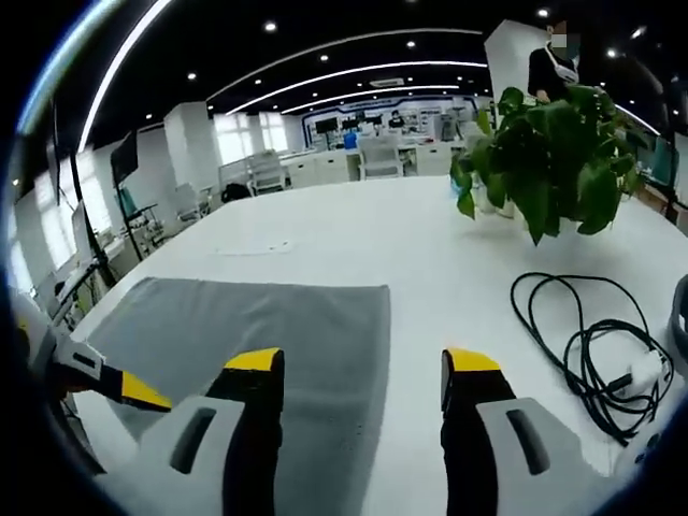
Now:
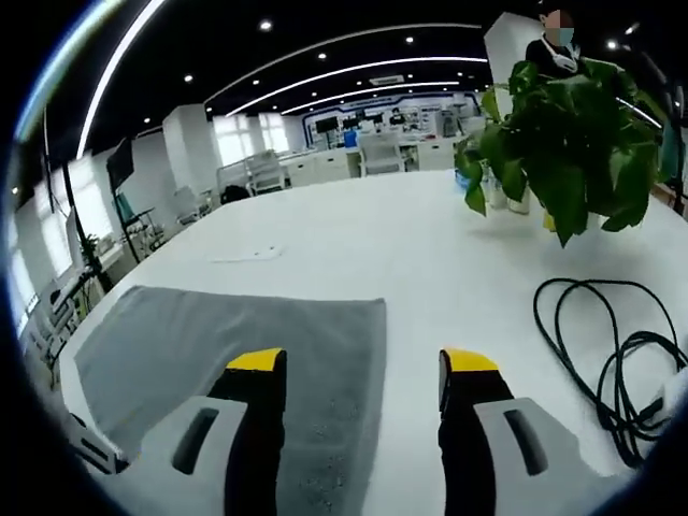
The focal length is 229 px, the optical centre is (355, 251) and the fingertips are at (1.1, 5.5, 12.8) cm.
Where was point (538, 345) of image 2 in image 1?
[514, 326]
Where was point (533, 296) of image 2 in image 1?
[511, 286]
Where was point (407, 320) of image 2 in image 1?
[406, 304]
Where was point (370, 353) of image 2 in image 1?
[376, 335]
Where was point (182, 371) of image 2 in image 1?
[199, 357]
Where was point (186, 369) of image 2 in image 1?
[204, 355]
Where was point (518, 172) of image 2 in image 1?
[501, 184]
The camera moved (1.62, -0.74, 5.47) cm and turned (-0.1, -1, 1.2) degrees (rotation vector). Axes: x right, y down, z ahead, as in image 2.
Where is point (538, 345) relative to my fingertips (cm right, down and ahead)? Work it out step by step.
In image 1: (514, 326)
Lens distortion: too large to triangulate
Estimated depth ≈ 15.1 cm
Right of the camera ≈ 17.4 cm
Down from the camera ≈ 9.0 cm
Offset = (right, down, depth) − fingertips = (17.4, 9.0, 15.1) − (1.1, 5.5, 12.8) = (16.3, 3.5, 2.3) cm
Would closing now pinch that exact spot? no
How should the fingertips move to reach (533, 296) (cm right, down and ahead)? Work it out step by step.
In image 1: (511, 286)
Lens distortion: too large to triangulate
Estimated depth ≈ 20.4 cm
Right of the camera ≈ 20.9 cm
Down from the camera ≈ 5.3 cm
Offset = (right, down, depth) − fingertips = (20.9, 5.3, 20.4) − (1.1, 5.5, 12.8) = (19.8, -0.2, 7.6) cm
Would closing now pinch that exact spot? no
